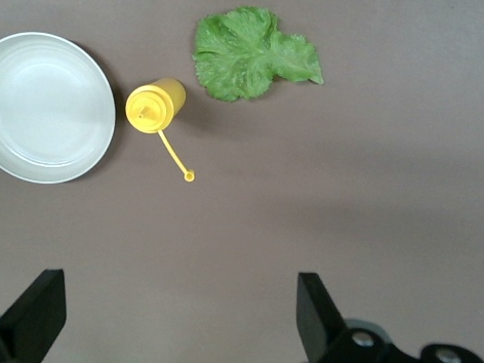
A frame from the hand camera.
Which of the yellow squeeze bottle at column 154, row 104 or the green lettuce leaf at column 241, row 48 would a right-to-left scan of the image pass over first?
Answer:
The green lettuce leaf
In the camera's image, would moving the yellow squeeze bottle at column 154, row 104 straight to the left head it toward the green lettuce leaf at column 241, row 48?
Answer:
No
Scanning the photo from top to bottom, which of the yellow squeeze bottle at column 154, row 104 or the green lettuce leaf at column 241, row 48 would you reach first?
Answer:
The green lettuce leaf
